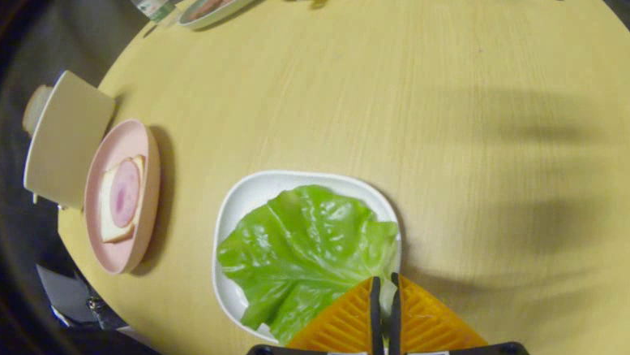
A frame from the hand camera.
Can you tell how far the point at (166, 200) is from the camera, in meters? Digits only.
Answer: 0.254
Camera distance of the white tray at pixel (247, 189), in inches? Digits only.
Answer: 8.0
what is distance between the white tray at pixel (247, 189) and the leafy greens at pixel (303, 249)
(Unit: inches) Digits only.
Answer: 2.8
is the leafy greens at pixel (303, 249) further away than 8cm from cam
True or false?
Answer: true
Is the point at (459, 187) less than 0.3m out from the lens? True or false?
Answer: true
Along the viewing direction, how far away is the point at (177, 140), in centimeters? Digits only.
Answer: 27.4
